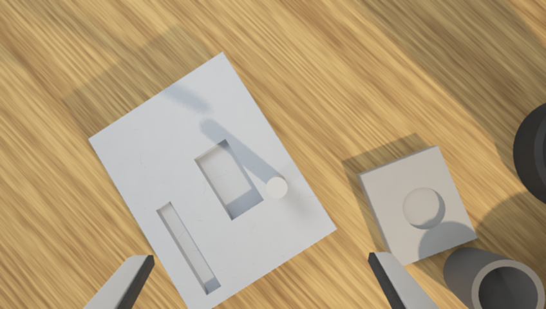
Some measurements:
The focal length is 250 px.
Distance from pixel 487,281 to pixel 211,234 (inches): 8.4
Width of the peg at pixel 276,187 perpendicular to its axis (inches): 0.5
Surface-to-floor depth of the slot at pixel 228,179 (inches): 0.3
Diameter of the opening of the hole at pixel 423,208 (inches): 1.3
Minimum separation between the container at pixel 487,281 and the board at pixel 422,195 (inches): 0.3
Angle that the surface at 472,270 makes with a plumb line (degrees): 1
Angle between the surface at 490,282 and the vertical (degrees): 89
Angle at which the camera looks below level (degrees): 87
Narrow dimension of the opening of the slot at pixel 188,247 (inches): 0.5
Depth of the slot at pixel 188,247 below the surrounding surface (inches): 0.2
